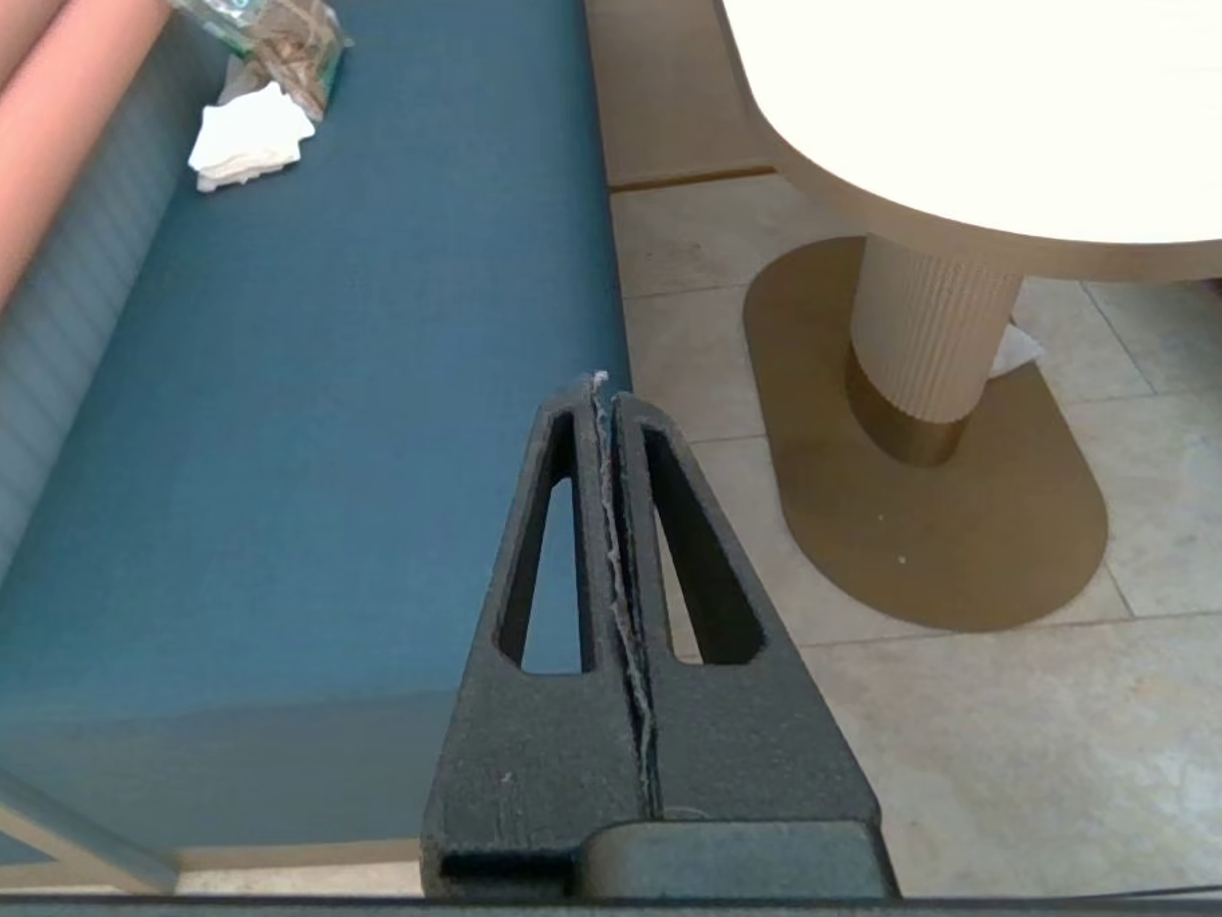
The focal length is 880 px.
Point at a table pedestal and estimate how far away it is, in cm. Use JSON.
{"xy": [935, 479], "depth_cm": 116.0}
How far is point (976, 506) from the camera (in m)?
1.126
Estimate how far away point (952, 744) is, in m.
0.942
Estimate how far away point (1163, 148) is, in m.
0.380
